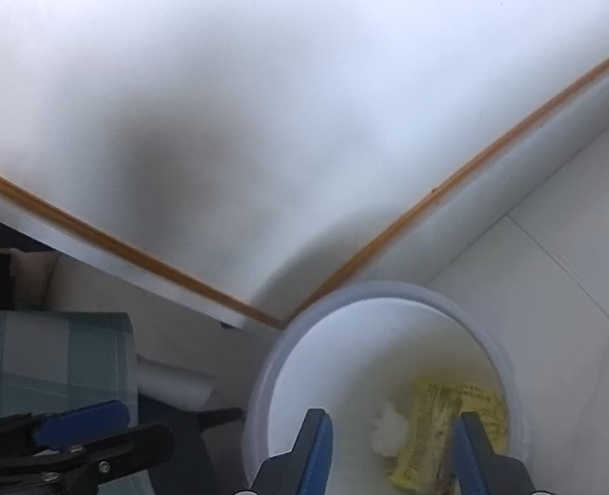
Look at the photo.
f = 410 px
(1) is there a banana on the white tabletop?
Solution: no, there's no banana there
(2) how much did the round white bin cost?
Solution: the photo can't tell me what the bin cost.
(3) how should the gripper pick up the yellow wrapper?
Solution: pinch it gently by an edge
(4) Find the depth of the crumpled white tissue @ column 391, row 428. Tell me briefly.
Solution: It's 36.5 cm away.
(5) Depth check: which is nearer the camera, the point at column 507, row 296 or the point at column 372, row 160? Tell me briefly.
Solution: The closer one is the point at column 372, row 160.
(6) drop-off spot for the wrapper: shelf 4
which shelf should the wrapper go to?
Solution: shelf 4
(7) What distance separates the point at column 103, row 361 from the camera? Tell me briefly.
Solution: Roughly 38.9 cm.
